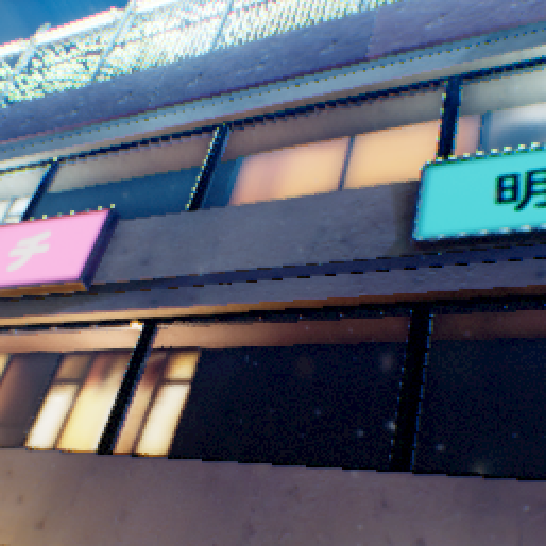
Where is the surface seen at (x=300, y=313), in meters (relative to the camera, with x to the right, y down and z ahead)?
(0.23, 0.41, 6.27)

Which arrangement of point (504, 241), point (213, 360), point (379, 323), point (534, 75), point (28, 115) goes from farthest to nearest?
point (28, 115)
point (534, 75)
point (213, 360)
point (379, 323)
point (504, 241)

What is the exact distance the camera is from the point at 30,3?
81.5ft

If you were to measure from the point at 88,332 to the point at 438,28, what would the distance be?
512cm

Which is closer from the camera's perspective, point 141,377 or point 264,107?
point 141,377

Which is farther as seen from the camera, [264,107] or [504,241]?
[264,107]

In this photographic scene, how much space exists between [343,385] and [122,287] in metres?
2.64

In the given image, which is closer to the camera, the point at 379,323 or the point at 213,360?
the point at 379,323

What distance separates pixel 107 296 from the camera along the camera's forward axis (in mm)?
7262

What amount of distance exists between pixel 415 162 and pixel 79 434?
4679 millimetres

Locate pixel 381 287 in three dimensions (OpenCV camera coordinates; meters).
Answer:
(0.91, 0.17, 5.97)

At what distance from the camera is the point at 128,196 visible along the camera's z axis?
9592 mm

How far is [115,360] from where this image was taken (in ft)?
24.5

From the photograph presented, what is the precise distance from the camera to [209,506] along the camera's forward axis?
5093 mm

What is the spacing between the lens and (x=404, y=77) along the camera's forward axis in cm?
785

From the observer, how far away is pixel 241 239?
707 cm

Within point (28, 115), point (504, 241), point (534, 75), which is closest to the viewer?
point (504, 241)

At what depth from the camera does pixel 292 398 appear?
20.8 feet

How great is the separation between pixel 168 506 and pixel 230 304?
2063 mm

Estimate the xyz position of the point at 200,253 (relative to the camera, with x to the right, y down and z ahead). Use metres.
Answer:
(-0.78, -0.15, 7.15)

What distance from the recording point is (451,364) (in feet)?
19.7

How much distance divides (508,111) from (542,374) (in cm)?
334

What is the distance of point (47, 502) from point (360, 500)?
2.82 metres
